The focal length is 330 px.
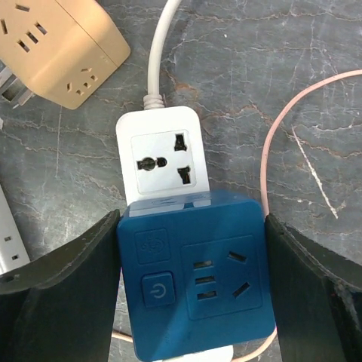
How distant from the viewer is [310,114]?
8.43 inches

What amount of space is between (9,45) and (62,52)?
28mm

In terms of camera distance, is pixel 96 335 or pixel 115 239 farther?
pixel 115 239

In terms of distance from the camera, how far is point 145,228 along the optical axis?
0.412 ft

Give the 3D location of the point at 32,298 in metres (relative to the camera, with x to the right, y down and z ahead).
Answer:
(-0.029, 0.023, 0.066)

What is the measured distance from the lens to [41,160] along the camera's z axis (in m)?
0.232

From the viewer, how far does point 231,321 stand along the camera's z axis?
5.08 inches

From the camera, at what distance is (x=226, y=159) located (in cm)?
22.0

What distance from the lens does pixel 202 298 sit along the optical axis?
0.128 metres

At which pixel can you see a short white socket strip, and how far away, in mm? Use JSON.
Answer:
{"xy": [164, 159], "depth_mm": 190}

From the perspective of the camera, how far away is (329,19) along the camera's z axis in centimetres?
21.1

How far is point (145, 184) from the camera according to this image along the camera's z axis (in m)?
0.189

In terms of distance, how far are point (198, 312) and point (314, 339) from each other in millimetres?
54

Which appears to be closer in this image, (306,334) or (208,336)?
(306,334)

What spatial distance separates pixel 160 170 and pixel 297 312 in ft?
0.374

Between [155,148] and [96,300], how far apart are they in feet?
0.337

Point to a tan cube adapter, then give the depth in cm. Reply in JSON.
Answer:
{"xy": [51, 45], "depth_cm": 17.0}

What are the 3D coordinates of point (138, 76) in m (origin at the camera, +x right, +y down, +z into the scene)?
(-0.028, -0.071, 0.224)

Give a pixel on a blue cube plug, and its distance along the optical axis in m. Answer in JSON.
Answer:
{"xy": [194, 275], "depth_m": 0.127}

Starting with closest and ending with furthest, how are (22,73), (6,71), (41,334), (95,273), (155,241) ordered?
(41,334)
(95,273)
(155,241)
(22,73)
(6,71)
